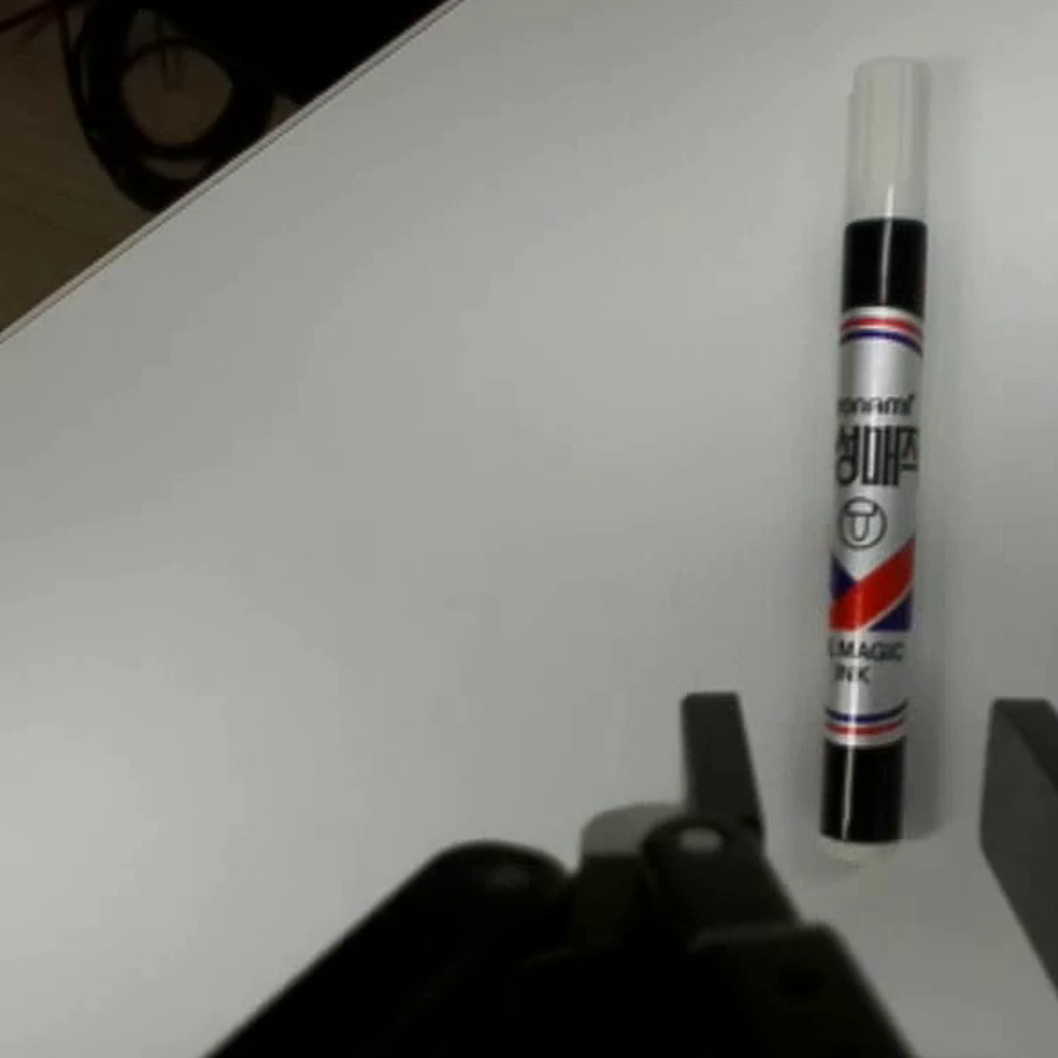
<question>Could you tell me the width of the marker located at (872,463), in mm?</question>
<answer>In reality, the marker located at (872,463) is 16 millimeters wide.</answer>
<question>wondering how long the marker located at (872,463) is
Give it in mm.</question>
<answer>At its longest, the marker located at (872,463) measures roughly 146 millimeters.</answer>
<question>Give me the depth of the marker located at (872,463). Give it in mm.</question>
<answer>Judging by eye, the marker located at (872,463) is 246 millimeters from the camera.</answer>
